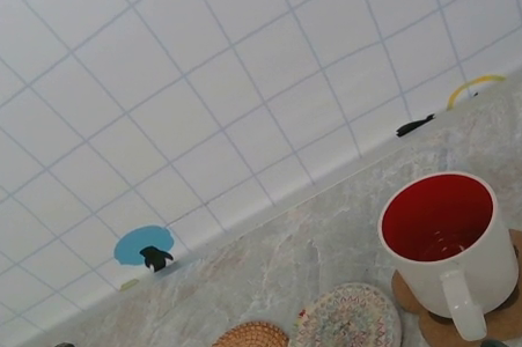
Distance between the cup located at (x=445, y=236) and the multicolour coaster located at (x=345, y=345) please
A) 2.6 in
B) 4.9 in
B) 4.9 in
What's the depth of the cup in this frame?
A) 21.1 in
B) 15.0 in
B) 15.0 in
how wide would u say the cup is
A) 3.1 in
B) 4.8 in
A) 3.1 in
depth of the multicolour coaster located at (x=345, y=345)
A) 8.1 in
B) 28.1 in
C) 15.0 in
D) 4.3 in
C) 15.0 in
